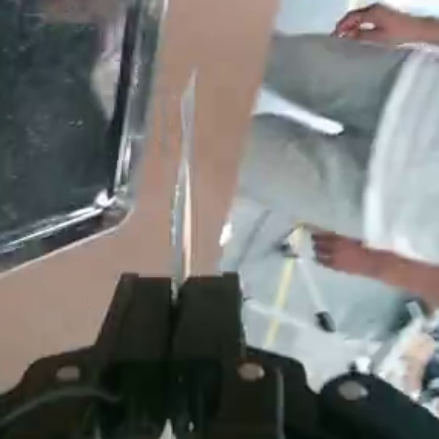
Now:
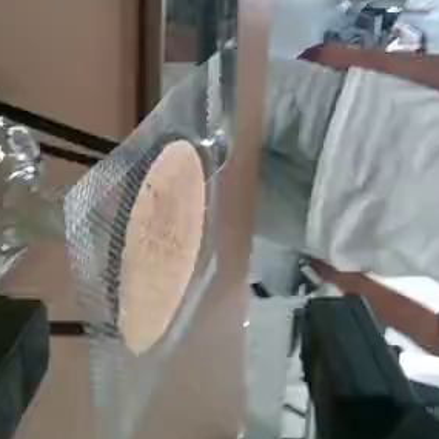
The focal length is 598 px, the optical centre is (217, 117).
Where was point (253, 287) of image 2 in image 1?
[317, 316]
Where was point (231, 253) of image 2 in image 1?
hidden
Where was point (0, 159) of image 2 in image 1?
out of view
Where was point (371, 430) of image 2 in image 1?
on the gripper
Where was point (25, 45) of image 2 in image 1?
out of view
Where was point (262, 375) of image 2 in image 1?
hidden
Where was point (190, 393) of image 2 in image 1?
out of view
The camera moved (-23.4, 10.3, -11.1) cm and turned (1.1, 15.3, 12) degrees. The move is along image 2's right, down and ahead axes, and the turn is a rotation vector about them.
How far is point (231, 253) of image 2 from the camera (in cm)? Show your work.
Same point in image 1: hidden, so can't triangulate
Depth ≈ 84.2 cm
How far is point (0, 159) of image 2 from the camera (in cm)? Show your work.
Same point in image 1: out of view, so can't triangulate
Depth ≈ 24.6 cm
